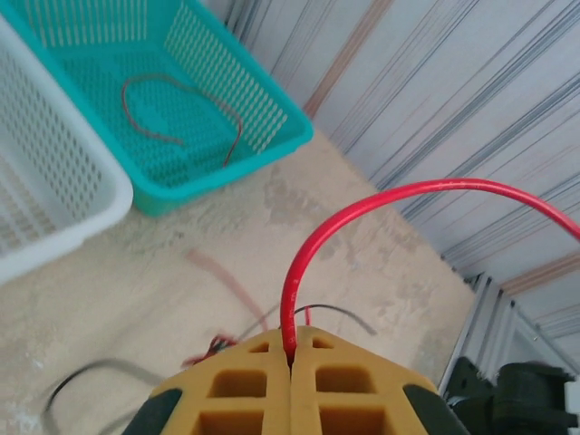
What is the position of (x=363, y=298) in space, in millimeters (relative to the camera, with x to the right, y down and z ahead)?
(111, 119, 505)

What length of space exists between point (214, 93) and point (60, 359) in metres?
0.411

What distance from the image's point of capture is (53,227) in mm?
358

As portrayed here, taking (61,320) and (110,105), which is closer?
(61,320)

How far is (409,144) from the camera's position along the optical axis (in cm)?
65.6

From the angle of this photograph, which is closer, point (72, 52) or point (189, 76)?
point (72, 52)

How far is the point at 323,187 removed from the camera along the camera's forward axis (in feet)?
1.948

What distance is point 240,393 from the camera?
0.073 m

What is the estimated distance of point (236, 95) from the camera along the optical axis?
0.531 meters

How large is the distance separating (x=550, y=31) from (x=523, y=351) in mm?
504

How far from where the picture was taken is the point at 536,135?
533 millimetres

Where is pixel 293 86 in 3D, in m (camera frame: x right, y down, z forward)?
(0.014, -0.274, 0.751)

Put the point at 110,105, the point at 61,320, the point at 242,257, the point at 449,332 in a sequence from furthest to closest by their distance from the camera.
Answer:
the point at 449,332 → the point at 110,105 → the point at 242,257 → the point at 61,320

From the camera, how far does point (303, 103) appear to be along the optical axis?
0.755 metres

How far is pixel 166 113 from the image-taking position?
517 millimetres

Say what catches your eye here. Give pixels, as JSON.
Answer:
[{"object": "red cable", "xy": [378, 199]}]

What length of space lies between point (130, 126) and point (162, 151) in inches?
2.21

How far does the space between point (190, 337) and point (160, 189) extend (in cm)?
15.9
